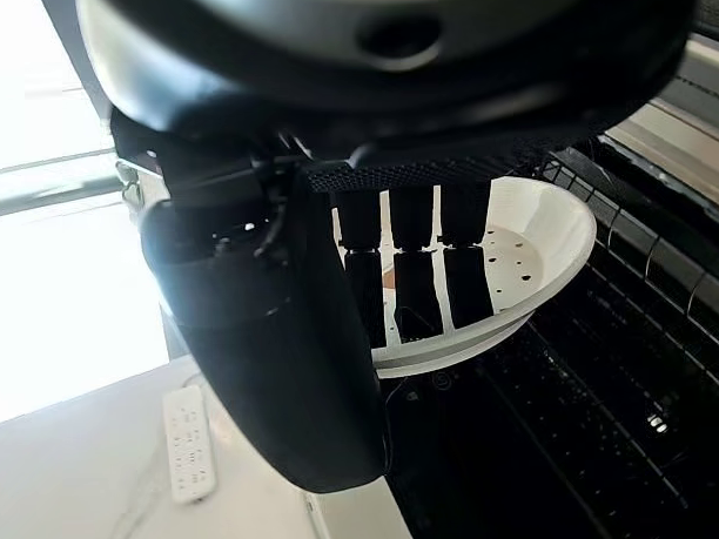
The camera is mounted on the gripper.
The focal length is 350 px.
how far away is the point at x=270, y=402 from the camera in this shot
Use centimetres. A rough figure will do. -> 8 cm
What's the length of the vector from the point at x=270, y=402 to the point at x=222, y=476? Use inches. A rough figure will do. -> 29 in
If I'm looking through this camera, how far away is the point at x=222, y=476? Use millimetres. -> 663 mm
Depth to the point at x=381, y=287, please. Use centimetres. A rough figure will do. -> 14 cm
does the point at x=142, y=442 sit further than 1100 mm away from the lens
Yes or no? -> no
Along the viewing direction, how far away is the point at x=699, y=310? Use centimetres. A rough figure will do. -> 35 cm
